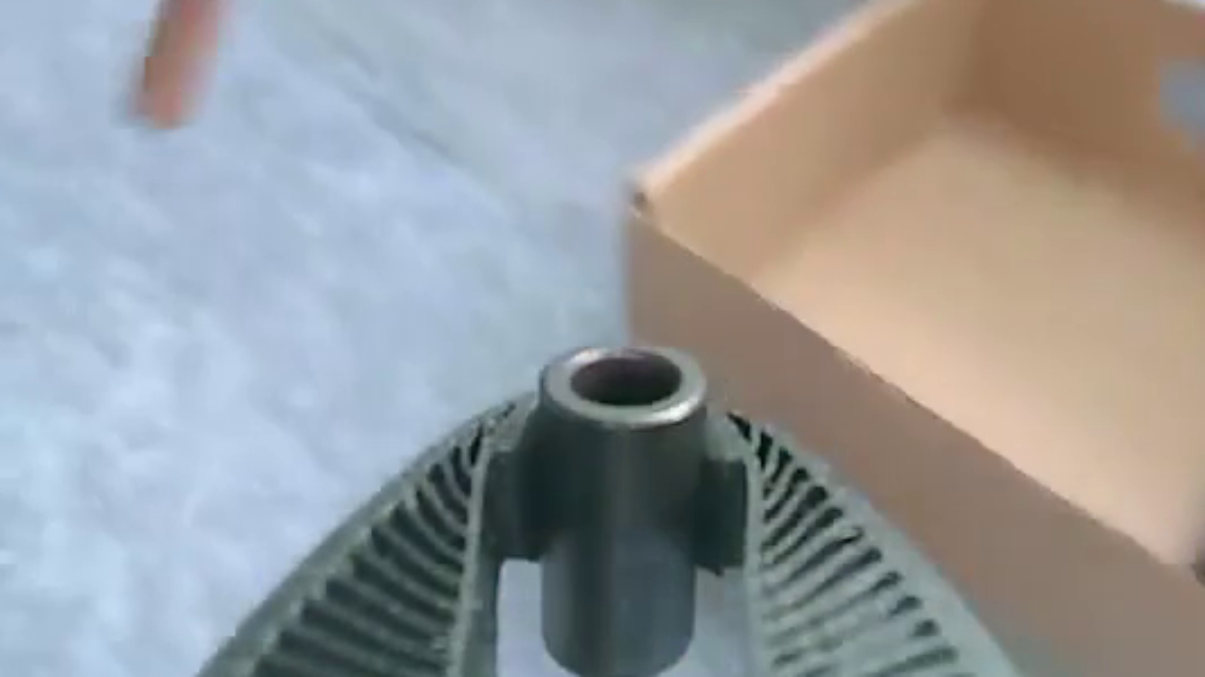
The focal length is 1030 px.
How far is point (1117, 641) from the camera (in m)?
0.205
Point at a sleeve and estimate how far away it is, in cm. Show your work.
Position in the image: (617, 555)
Edge pixels: (518, 511), (699, 516)
Apparent size = sqrt((699 - 518)**2 + (516 - 511)**2) = 181 px
Physical size ~ 1.9 cm
Distance from the camera = focal length * physical size / apparent size = 1030 * 1.9 / 181 = 10.8 cm
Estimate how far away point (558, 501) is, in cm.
10.7
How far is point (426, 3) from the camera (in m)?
0.462
